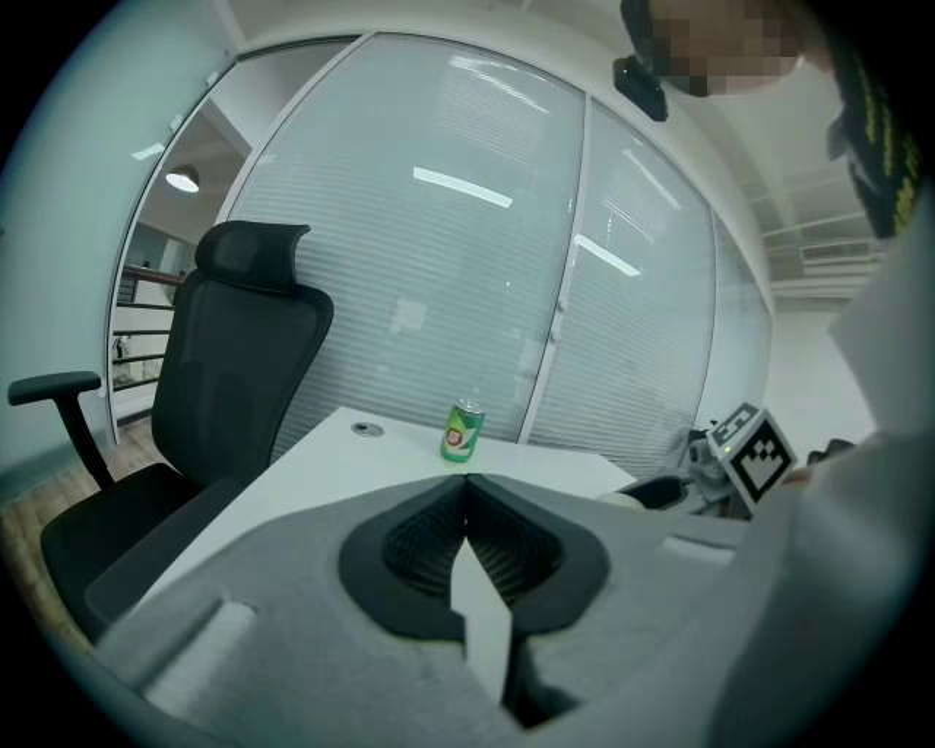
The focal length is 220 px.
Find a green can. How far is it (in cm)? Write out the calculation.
Position in the image: (465, 420)
Edges: (453, 460), (471, 403)
Size in the image = sqrt((471 - 453)^2 + (460 - 403)^2) = 60 px
True size: about 11.3 cm
Distance from the camera = focal length * true size / size in the image = 220 * 11.3 / 60 = 41.4 cm
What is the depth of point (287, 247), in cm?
34.1
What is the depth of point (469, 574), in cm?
17.1
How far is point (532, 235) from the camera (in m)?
0.585
